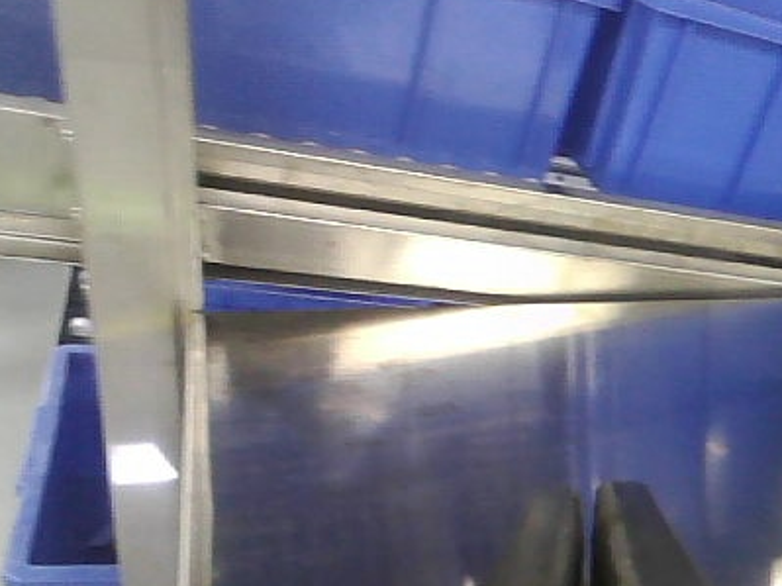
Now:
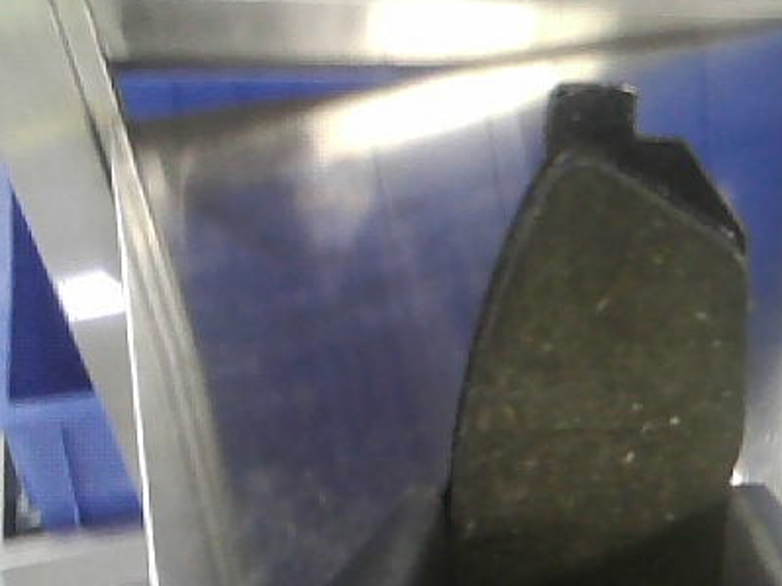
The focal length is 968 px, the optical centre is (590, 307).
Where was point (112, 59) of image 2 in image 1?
[207, 265]
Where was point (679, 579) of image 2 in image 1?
moved
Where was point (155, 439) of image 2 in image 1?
[193, 584]
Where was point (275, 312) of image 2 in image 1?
[312, 487]
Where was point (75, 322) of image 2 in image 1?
[119, 485]
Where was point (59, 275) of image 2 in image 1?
[114, 444]
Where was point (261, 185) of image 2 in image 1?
[314, 380]
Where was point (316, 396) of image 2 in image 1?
[339, 562]
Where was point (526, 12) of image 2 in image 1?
[558, 262]
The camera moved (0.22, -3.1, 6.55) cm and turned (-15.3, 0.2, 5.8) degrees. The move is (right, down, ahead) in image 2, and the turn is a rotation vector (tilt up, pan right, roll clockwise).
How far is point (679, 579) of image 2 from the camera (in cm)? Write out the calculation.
In image 1: it moved, so can't triangulate
Depth by eye: about 11.7 cm
